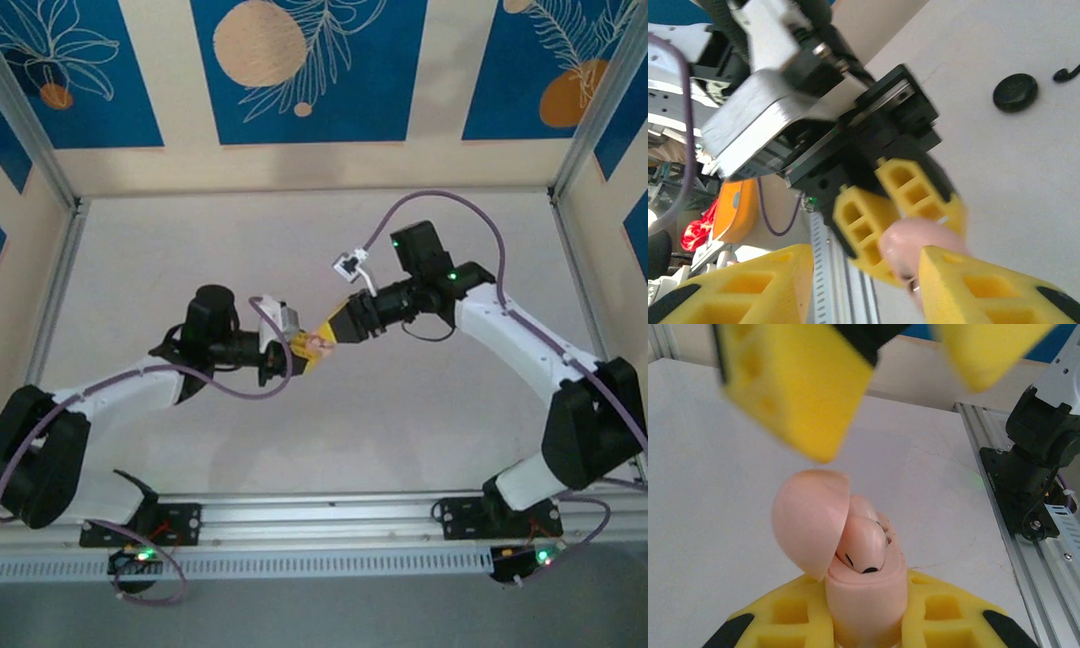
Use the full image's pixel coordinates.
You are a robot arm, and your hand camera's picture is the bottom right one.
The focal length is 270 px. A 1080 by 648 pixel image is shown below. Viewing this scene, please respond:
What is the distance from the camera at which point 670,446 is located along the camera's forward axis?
0.388 metres

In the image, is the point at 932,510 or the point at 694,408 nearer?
the point at 932,510

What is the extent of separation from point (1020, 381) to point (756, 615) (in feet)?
2.405

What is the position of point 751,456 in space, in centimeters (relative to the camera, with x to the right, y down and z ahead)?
(-17.0, -4.2, 39.6)

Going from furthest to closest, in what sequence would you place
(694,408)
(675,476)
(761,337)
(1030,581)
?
(694,408), (675,476), (1030,581), (761,337)

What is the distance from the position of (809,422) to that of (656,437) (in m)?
0.451

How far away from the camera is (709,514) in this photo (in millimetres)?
309

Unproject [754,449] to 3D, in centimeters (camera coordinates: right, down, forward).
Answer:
(-17.1, -5.4, 41.0)

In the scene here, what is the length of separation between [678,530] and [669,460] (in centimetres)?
13.2

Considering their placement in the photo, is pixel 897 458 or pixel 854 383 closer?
pixel 854 383

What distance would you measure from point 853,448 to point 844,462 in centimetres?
4.3

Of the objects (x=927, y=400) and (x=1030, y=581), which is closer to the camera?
(x=1030, y=581)

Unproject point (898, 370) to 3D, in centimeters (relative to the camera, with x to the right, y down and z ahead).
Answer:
(8.2, -27.4, 63.3)

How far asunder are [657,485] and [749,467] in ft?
0.360

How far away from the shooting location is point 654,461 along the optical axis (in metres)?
0.360

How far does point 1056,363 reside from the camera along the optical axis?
31.1 centimetres

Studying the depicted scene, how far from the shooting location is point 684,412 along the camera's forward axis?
1.502 feet

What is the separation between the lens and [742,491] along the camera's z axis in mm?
343

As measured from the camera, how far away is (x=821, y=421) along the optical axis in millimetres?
71

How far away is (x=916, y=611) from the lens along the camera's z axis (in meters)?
0.060

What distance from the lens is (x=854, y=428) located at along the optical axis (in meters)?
0.499

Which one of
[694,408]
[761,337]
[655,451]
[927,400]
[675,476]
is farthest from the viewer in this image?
[927,400]

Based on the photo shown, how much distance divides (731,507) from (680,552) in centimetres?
7.3
